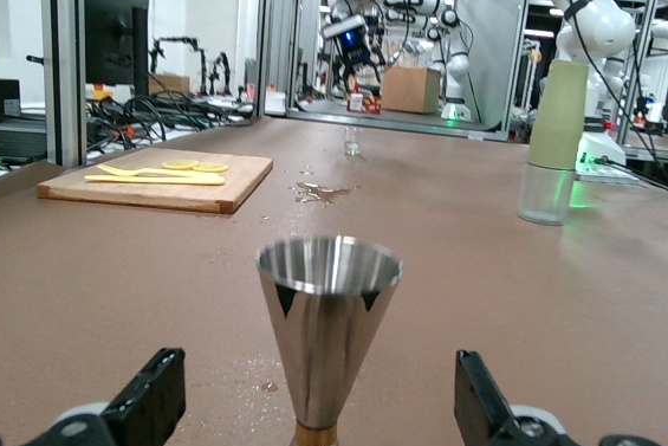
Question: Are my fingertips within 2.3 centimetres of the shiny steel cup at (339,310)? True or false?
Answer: false

